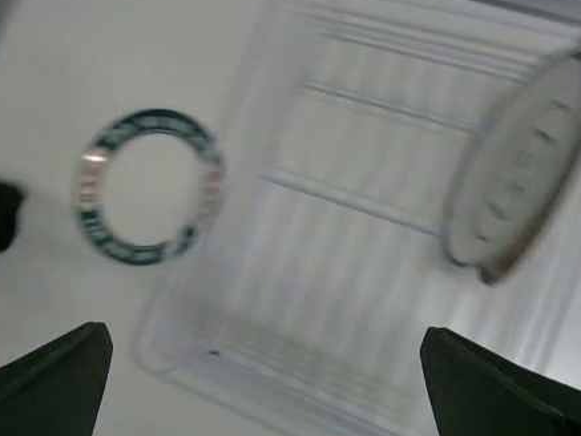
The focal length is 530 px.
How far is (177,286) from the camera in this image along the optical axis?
0.56 m

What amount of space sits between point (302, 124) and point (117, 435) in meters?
0.39

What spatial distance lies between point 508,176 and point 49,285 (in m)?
0.50

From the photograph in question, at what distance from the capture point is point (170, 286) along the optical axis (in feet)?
1.84

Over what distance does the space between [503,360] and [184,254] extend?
0.48 metres

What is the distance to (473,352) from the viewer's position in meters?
0.12

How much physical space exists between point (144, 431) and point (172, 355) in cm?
8.5

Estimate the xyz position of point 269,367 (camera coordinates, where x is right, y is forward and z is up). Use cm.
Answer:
(-2.2, 51.7, -15.1)

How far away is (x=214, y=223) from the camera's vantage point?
56.4 cm

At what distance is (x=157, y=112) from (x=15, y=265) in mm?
250

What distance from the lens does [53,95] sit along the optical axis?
65.3 centimetres

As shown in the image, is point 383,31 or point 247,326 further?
point 383,31

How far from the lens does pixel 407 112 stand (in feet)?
1.80

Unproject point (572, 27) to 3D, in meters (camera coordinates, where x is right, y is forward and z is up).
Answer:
(0.274, 0.533, 0.185)

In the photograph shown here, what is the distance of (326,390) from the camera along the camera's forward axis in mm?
500

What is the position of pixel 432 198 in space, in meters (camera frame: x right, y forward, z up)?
(0.139, 0.522, 0.018)

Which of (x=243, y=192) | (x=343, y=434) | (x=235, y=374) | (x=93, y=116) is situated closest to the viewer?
(x=343, y=434)

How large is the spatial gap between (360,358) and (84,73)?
1.553ft

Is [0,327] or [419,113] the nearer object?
[419,113]

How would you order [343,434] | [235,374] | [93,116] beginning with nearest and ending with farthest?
1. [343,434]
2. [235,374]
3. [93,116]

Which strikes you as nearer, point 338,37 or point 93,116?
point 338,37

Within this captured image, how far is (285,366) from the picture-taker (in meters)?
0.51

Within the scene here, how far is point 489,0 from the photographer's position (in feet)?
1.83
